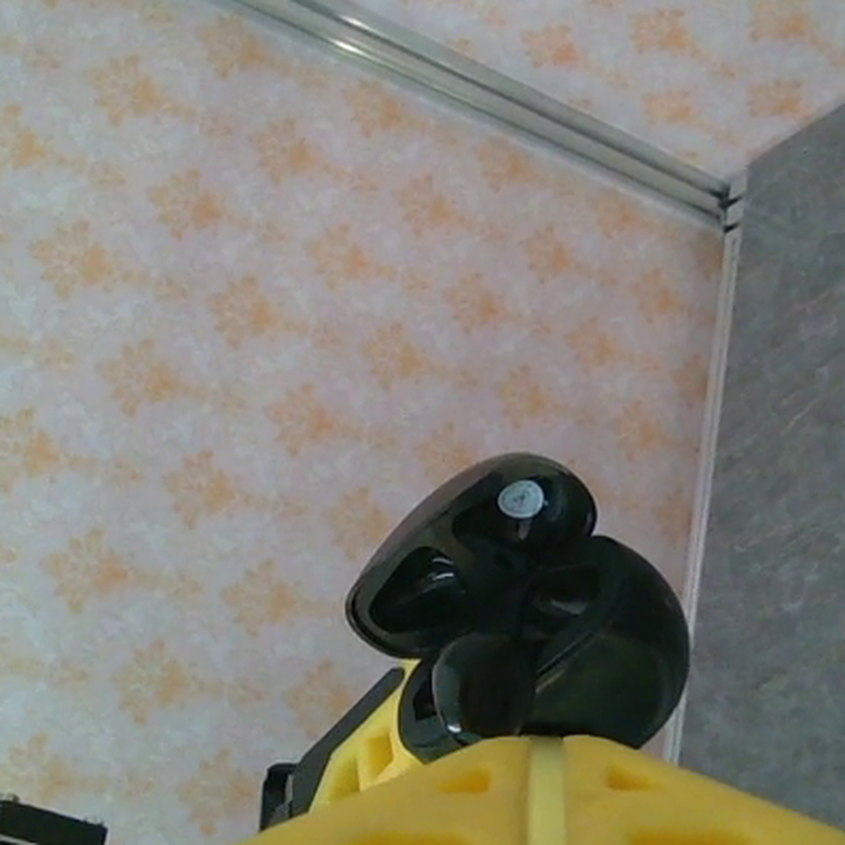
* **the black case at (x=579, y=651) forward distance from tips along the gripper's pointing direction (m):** 0.023
